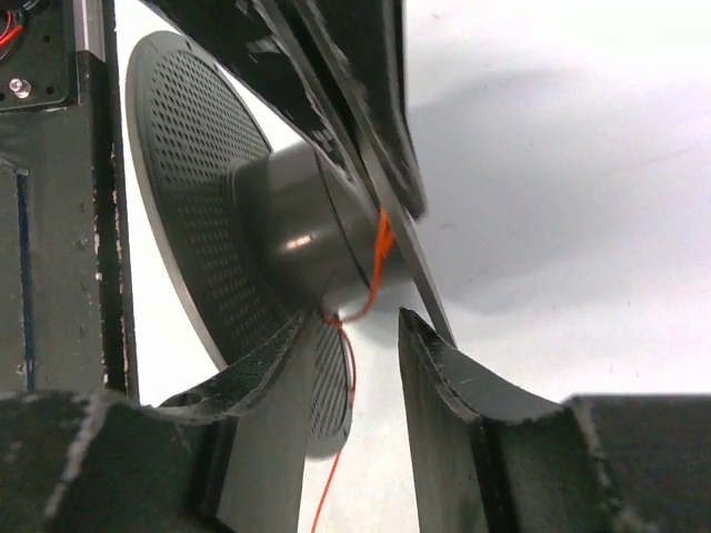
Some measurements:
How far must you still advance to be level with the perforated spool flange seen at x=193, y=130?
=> about 6.5 cm
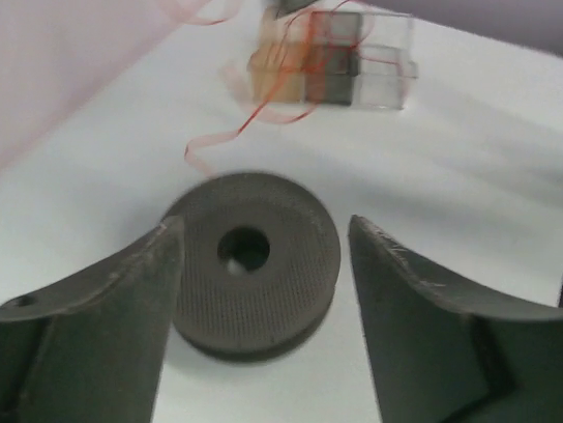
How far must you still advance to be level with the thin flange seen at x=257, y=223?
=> about 15.9 cm
